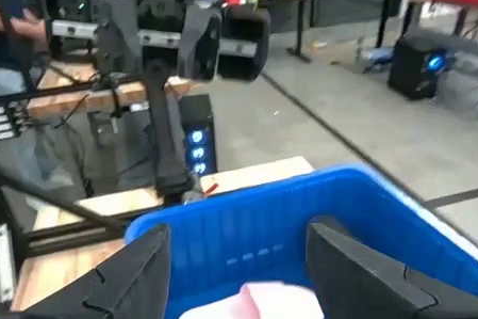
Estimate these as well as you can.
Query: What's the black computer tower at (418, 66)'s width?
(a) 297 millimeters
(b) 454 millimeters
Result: b
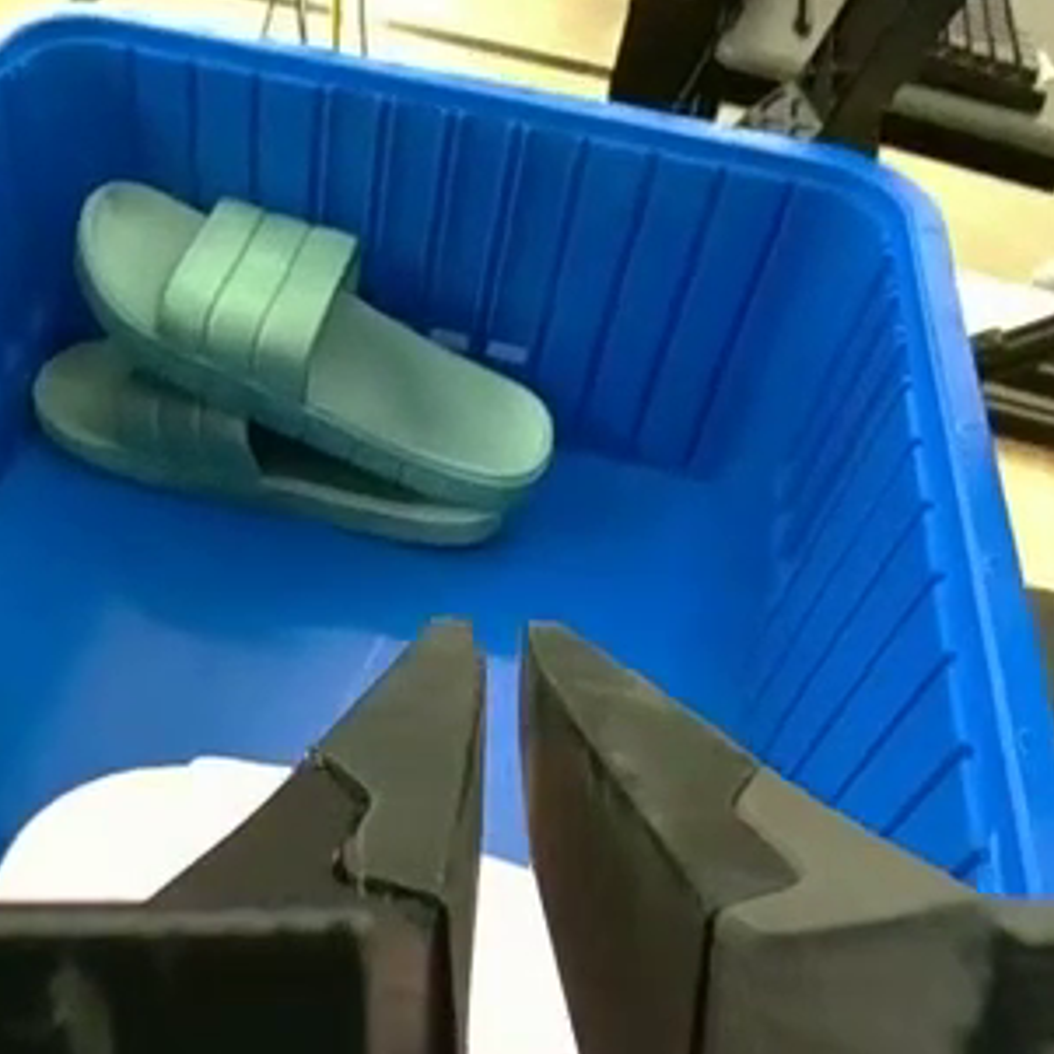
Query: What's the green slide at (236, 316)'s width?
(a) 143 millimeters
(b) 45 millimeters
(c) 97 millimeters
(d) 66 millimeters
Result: c
